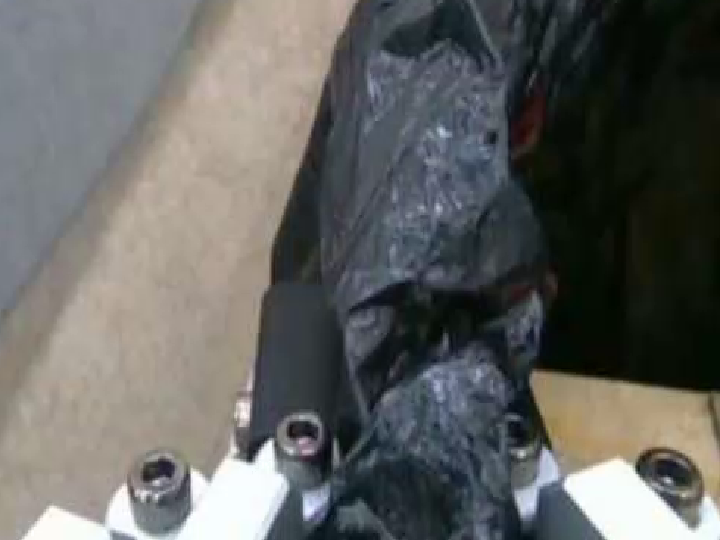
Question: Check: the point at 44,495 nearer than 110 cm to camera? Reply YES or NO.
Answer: YES

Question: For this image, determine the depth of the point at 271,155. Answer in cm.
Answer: 59.5

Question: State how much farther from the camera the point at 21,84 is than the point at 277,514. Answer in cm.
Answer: 36.5

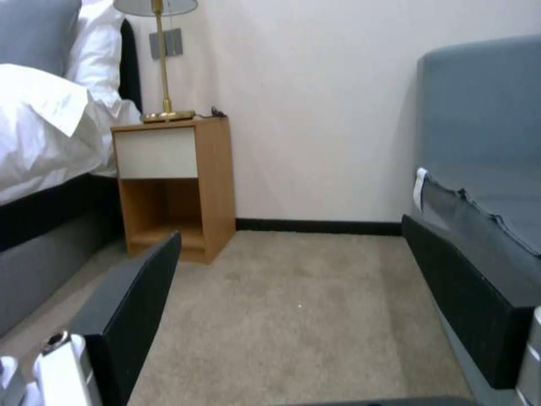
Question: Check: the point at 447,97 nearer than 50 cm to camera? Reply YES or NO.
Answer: NO

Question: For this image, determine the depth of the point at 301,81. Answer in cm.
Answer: 122.5

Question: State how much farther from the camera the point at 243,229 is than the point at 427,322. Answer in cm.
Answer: 65.4

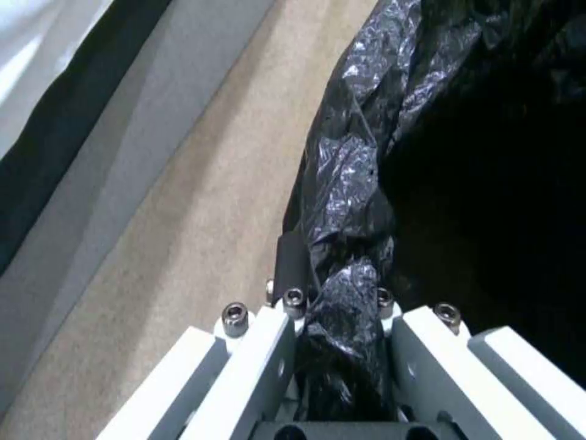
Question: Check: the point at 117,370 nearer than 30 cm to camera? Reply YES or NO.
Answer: NO

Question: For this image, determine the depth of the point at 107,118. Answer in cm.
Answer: 43.2

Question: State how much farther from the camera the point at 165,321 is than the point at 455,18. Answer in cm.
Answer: 32.4

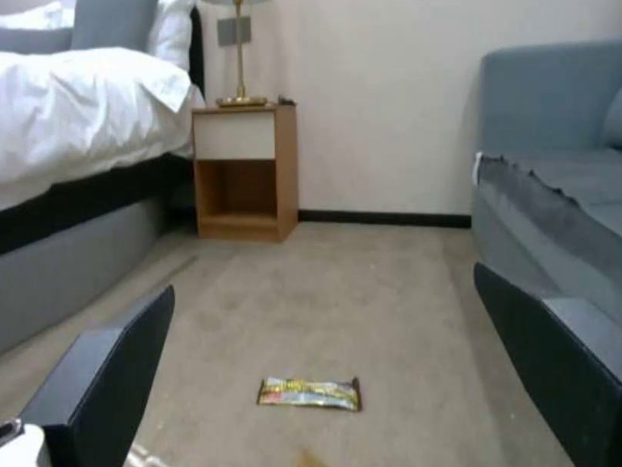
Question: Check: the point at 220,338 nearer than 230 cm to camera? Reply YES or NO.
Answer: YES

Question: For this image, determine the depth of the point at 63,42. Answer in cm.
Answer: 163.2

